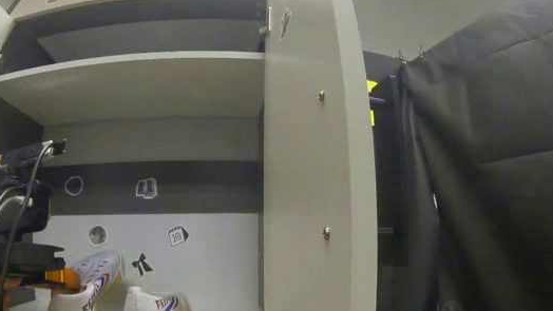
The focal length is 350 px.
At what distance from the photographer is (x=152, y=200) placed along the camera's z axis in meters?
0.637

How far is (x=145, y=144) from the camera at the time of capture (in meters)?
0.670

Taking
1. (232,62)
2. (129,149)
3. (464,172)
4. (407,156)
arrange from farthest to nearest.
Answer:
(407,156) → (464,172) → (129,149) → (232,62)

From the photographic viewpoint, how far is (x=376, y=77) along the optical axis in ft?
4.039

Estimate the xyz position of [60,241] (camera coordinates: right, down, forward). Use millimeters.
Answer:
(-448, 170, 574)

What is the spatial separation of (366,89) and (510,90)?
33.24 inches

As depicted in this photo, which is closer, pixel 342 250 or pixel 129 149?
pixel 342 250

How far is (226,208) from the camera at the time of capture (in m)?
0.660

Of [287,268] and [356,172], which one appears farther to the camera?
[287,268]

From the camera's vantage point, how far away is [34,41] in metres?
0.528

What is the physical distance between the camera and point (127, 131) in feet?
2.207

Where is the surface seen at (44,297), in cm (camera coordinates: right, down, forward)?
(-49.1, 29.4, 52.2)

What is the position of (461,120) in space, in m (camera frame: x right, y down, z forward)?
(0.559, -0.159, 0.933)

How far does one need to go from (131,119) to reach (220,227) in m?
0.328

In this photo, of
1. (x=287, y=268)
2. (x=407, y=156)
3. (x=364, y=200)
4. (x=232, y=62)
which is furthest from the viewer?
(x=407, y=156)

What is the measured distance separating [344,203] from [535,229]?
0.747 meters

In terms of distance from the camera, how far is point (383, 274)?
37.18 inches

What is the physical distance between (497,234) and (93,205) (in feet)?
3.184

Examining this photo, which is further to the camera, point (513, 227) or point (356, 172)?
point (513, 227)

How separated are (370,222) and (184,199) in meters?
0.549

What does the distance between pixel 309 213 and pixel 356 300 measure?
0.289 feet

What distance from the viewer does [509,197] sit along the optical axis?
2.348 ft

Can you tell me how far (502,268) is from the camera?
2.258 feet
